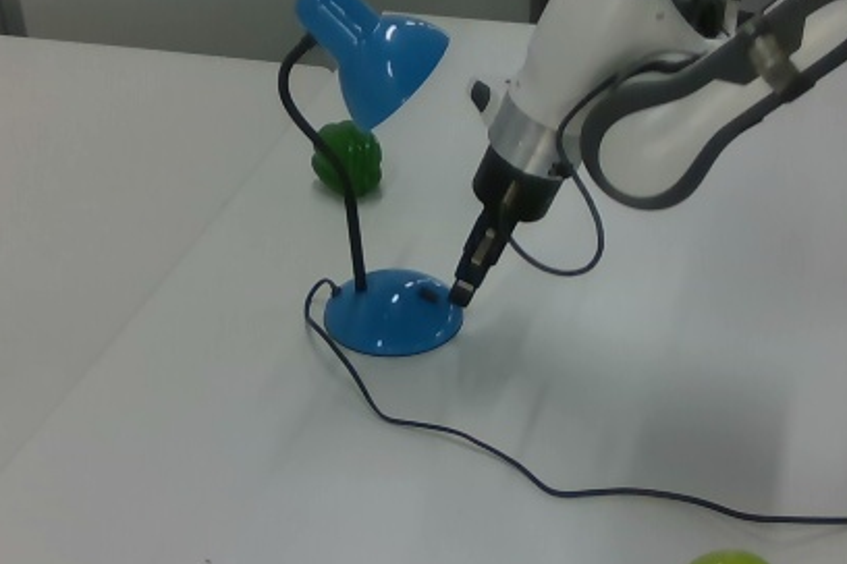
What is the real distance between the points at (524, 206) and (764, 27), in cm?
28.4
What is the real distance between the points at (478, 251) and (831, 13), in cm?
37.2
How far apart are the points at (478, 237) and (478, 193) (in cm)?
3.9
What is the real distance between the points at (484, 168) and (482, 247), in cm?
7.0
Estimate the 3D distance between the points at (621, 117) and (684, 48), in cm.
10.9
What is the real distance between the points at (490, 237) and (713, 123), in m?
0.27
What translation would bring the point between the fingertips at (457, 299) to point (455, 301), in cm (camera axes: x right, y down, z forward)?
-0.3, 0.3, -1.4
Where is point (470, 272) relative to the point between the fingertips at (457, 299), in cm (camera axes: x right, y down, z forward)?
0.6, -2.1, -8.1
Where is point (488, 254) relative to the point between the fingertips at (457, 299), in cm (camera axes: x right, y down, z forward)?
2.4, -3.9, -7.3
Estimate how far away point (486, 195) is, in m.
1.12
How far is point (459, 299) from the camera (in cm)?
121.6
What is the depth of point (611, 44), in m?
1.00
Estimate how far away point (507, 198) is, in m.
1.11
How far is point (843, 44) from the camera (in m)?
0.88
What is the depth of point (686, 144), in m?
0.93
